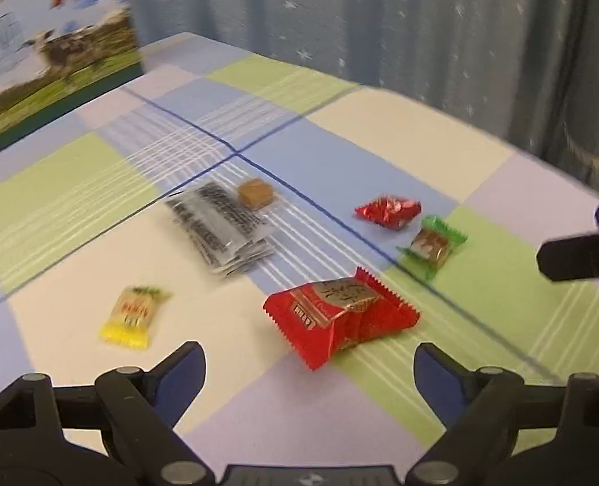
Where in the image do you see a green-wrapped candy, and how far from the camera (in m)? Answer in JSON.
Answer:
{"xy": [432, 246], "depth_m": 0.249}

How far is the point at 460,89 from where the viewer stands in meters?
1.018

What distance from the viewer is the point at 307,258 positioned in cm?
27.0

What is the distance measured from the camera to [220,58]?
52.8cm

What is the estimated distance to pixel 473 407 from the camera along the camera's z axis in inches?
3.10

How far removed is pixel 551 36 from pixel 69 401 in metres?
1.294

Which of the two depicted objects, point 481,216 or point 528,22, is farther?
point 528,22

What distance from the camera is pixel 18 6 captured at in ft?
1.177

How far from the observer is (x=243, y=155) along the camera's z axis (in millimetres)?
355

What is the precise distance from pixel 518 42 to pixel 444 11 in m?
0.199

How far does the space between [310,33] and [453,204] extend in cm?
63.3

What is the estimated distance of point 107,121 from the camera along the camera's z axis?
17.02 inches

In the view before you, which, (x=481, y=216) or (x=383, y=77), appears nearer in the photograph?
(x=481, y=216)

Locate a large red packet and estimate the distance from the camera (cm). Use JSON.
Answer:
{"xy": [342, 321], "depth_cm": 19.7}

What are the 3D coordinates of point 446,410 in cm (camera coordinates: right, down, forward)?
(4.0, 4.6, 10.7)

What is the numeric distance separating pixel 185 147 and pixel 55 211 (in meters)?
0.129

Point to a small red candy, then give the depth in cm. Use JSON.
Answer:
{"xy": [388, 212], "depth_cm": 26.9}

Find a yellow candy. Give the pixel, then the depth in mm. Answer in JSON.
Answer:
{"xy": [134, 315], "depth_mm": 236}

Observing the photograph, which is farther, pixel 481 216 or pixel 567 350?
pixel 481 216

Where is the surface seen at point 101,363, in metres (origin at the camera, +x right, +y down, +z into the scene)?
(-0.115, 0.069, 0.225)

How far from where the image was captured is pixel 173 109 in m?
0.430
